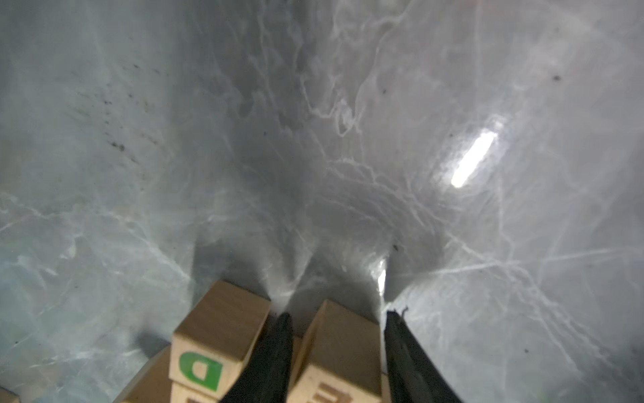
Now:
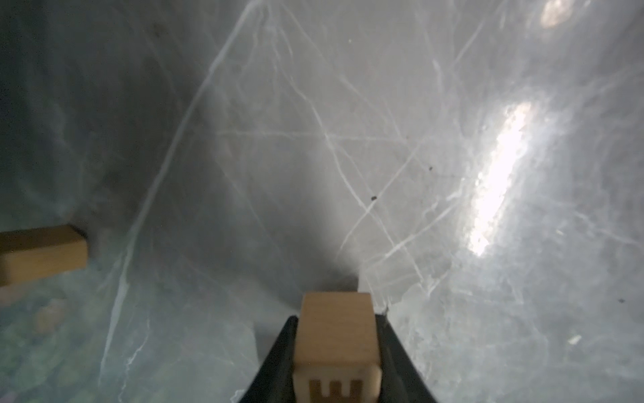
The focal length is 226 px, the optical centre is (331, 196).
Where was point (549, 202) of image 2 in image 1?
[99, 378]
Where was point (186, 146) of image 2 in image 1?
out of view
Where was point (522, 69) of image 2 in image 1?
[67, 329]
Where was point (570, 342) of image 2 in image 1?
out of view
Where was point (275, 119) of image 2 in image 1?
out of view
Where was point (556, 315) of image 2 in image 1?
out of view
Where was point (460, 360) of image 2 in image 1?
out of view
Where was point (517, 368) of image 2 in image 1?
out of view
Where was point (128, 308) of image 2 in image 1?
out of view
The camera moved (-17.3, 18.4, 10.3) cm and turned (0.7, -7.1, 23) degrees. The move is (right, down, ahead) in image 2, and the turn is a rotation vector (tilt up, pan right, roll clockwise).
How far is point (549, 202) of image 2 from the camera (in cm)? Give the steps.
Match in image 1: (99, 378)
Lens distortion: small, but non-square pixels can throw off triangulation
Depth by eye ≈ 8.5 cm
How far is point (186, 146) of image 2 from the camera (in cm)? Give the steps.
Match in image 1: out of view, so can't triangulate
Depth by eye ≈ 9.2 cm
